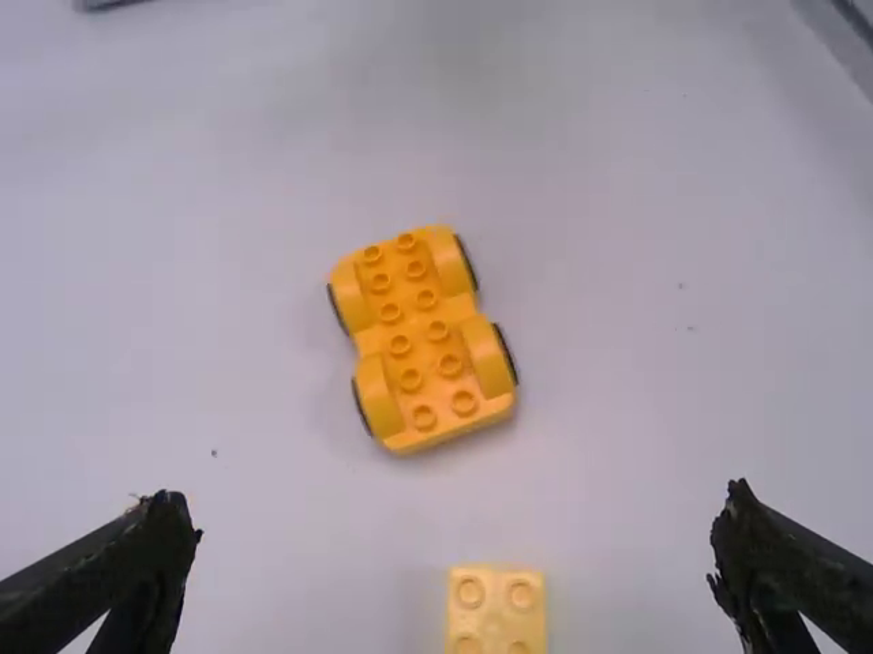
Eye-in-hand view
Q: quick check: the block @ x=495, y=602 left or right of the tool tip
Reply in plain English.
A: The lateral correction needed for the block @ x=495, y=602 is to the right.
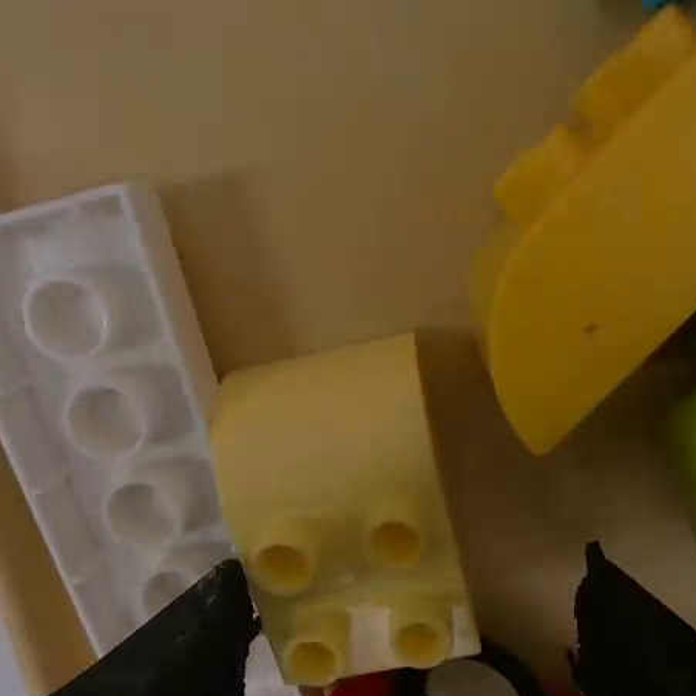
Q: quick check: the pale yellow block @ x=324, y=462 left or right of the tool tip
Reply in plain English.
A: The lateral correction needed for the pale yellow block @ x=324, y=462 is to the left.
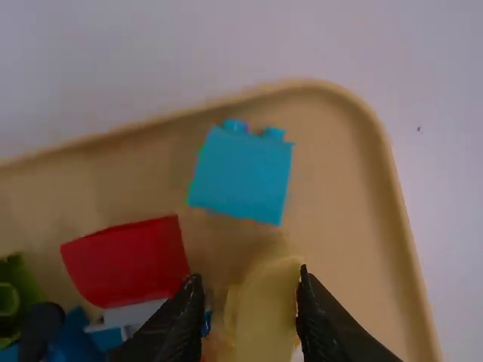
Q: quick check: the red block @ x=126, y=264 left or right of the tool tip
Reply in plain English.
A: The lateral correction needed for the red block @ x=126, y=264 is to the left.
